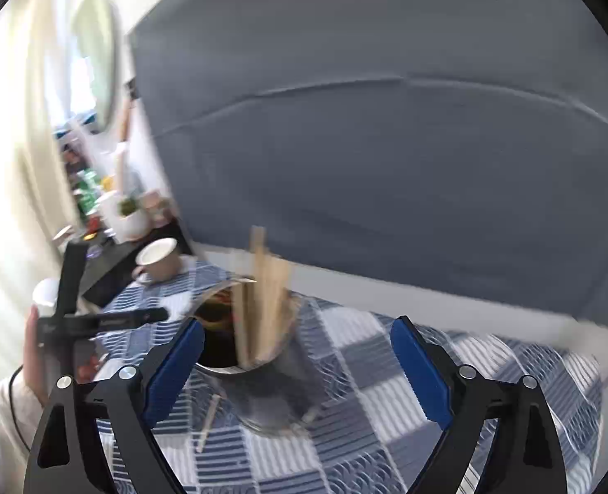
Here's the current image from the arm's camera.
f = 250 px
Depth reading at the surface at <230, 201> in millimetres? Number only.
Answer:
489
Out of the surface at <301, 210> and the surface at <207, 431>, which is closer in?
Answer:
surface at <207, 431>
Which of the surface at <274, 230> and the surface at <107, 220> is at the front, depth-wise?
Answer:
surface at <274, 230>
